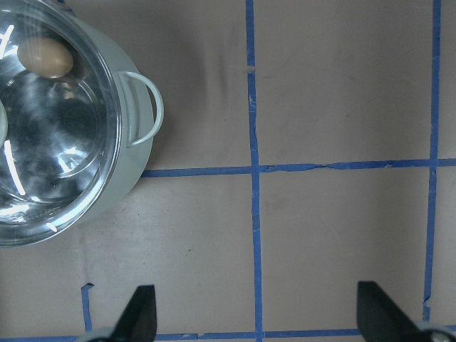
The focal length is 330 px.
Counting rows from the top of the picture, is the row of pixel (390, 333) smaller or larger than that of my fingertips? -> The row number is larger for pixel (390, 333).
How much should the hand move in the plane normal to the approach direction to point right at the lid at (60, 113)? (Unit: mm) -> To center the lid at (60, 113) on the tool axis, the gripper moves 215 millimeters to the left and 100 millimeters up.
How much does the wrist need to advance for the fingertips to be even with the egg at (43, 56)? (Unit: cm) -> The remaining forward travel before the fingers are even with the egg at (43, 56) is 21.9 centimeters.
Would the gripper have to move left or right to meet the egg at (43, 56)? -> With the gripper as reference, the egg at (43, 56) sits to the left.
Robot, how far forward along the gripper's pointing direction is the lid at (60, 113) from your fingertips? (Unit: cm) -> The axial distance from the jaws to the lid at (60, 113) is 24.9 centimeters.
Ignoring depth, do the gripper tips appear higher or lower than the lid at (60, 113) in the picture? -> The gripper tips are lower in the picture.
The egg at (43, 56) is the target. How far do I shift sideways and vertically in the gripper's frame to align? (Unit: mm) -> The alignment correction needed for the egg at (43, 56) in the gripper frame is 215 millimeters to the left and 159 millimeters up.
